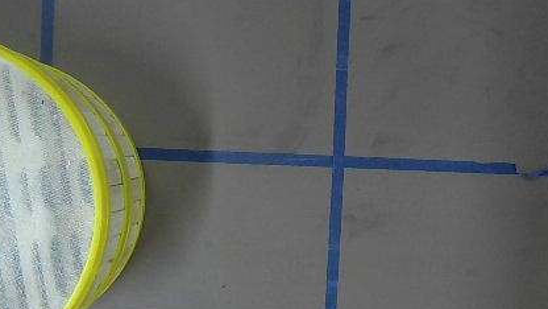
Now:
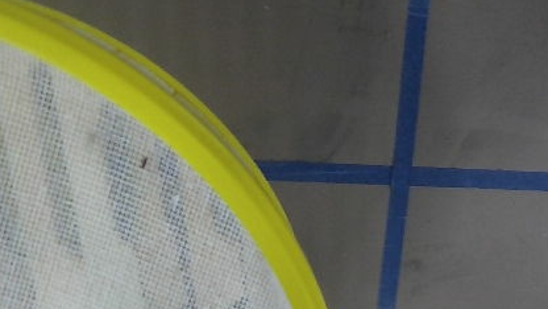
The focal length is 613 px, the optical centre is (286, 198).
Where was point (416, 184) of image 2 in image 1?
[348, 166]
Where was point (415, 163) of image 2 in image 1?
[346, 154]
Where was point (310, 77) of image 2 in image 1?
[282, 104]
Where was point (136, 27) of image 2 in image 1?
[186, 78]
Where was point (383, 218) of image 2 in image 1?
[329, 188]
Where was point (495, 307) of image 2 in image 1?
[405, 247]
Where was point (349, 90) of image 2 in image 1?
[305, 111]
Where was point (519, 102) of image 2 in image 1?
[406, 117]
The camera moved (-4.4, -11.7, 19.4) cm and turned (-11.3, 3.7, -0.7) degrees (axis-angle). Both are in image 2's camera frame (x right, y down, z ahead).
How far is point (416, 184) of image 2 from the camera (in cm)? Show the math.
Match in image 1: (348, 166)
Lens distortion: small
Without the rotation = (348, 166) rotated by (11.3, -3.7, 0.7) degrees = (311, 43)
Parallax in y = 43 − 184 = -141 px
Pixels from centre = 43 − 198 = -155 px
Depth = (focal length × move down − pixels from centre × move ahead) ÷ parallax = (613 × (-11.7) − (-155) × 19.4) ÷ (-141) = (-7172.1 − (-3007)) ÷ (-141) = -4165.1 ÷ (-141) = 29.5 cm
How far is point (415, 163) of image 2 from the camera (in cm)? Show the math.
Match in image 1: (346, 154)
Lens distortion: small
Without the rotation = (346, 154) rotated by (11.3, -3.7, 0.7) degrees = (309, 30)
Parallax in y = 30 − 163 = -133 px
Pixels from centre = 30 − 198 = -168 px
Depth = (focal length × move down − pixels from centre × move ahead) ÷ parallax = (613 × (-11.7) − (-168) × 19.4) ÷ (-133) = (-7172.1 − (-3259.2)) ÷ (-133) = -3912.9 ÷ (-133) = 29.4 cm
